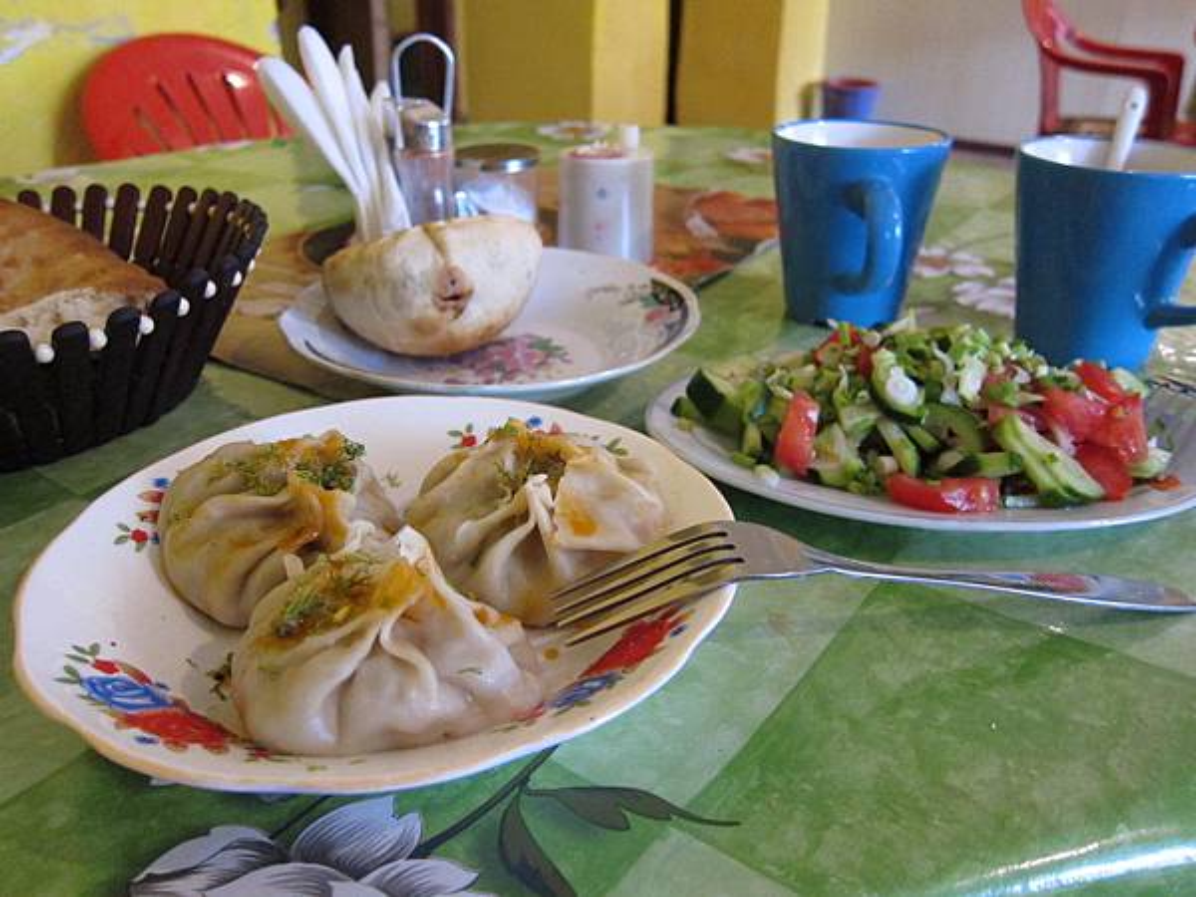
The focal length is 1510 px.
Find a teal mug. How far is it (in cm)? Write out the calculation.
Location: (852, 214)
Edges: (830, 319), (872, 122)
Apparent size = √((872 − 830)² + (319 − 122)²) = 201 px
Real size ≈ 9.0 cm
Depth = focal length × real size / apparent size = 1510 × 9.0 / 201 = 67.6 cm
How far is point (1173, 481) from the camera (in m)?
0.521
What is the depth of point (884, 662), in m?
0.455
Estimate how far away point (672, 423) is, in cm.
55.7
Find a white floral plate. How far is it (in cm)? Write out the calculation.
Location: (176, 648)
Edges: (14, 660), (732, 589)
Apparent size = √((732 − 14)² + (660 − 589)²) = 722 px
Real size ≈ 20.3 cm
Depth = focal length × real size / apparent size = 1510 × 20.3 / 722 = 42.5 cm
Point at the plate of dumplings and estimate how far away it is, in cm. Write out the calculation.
Location: (355, 595)
Edges: (14, 660), (726, 517)
Apparent size = √((726 − 14)² + (660 − 517)²) = 726 px
Real size ≈ 21.3 cm
Depth = focal length × real size / apparent size = 1510 × 21.3 / 726 = 44.3 cm
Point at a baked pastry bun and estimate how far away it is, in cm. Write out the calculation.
Location: (435, 284)
Edges: (331, 303), (539, 262)
Apparent size = √((539 − 331)² + (303 − 262)²) = 212 px
Real size ≈ 8.6 cm
Depth = focal length × real size / apparent size = 1510 × 8.6 / 212 = 61.3 cm
